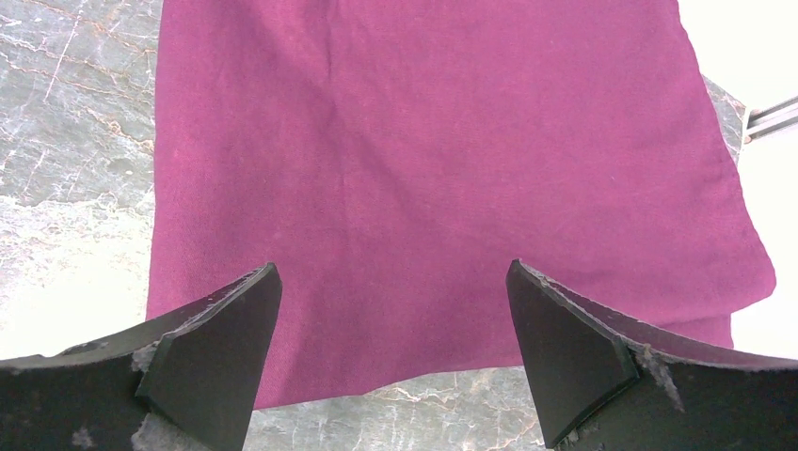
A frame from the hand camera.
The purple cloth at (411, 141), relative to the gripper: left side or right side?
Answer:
Right
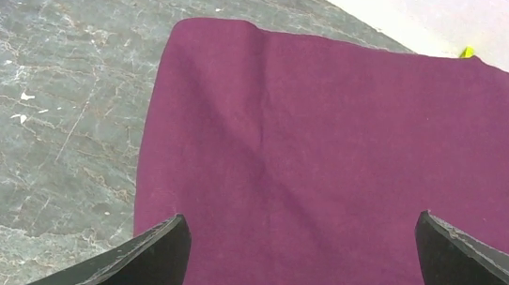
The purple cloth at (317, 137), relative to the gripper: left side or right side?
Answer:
Right
